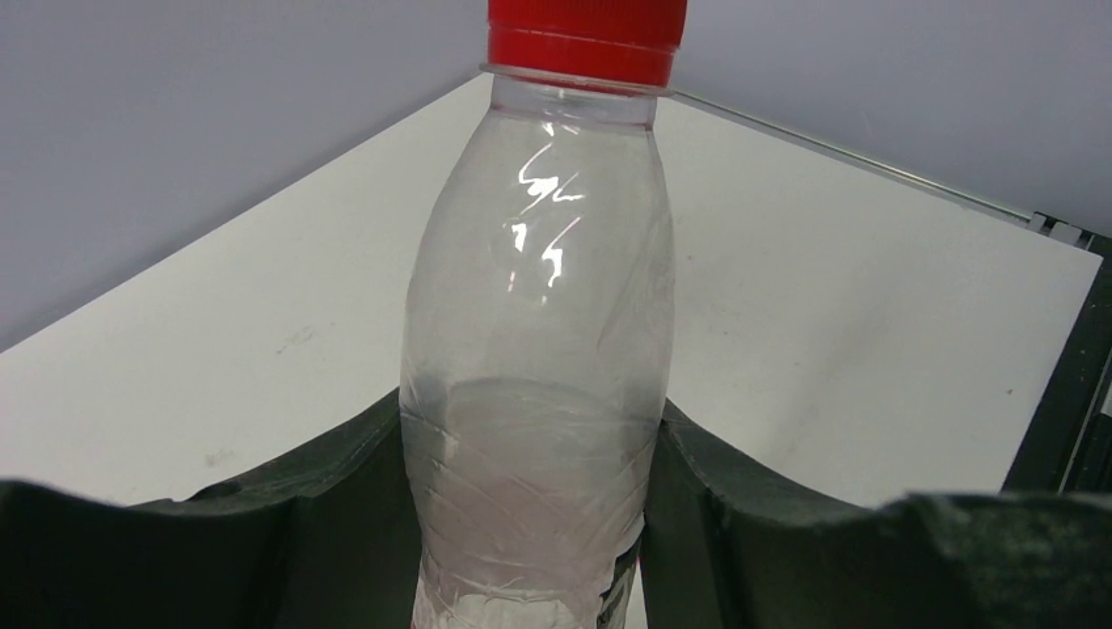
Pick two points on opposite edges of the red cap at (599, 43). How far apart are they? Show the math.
True size ≈ 2.9 cm
Endpoints: (489, 43), (678, 43)
Apparent size = 678 - 489 = 189 px
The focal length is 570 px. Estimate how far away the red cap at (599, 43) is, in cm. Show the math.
Depth = focal length * true size / apparent size = 570 * 2.9 / 189 = 8.7 cm
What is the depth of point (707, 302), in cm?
49.4
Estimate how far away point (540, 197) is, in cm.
8.8
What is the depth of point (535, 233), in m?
0.09
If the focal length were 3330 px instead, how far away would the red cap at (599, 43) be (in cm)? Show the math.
Depth = focal length * true size / apparent size = 3330 * 2.9 / 189 = 51.1 cm
